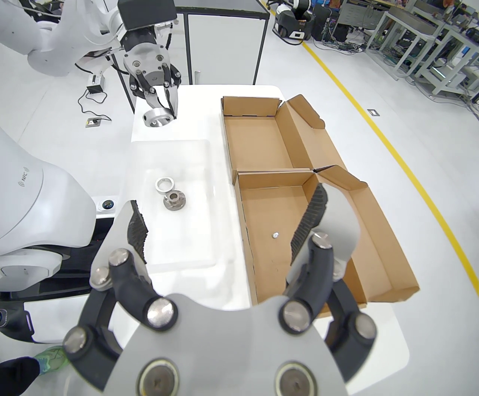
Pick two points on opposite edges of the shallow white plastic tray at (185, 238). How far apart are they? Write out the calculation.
True size ≈ 33.9 cm
Edges: (166, 140), (180, 269)
Size in pixels = √((180 − 166)² + (269 − 140)²) = 130 px
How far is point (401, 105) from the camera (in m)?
2.201
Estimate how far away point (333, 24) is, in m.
2.932
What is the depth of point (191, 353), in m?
0.049
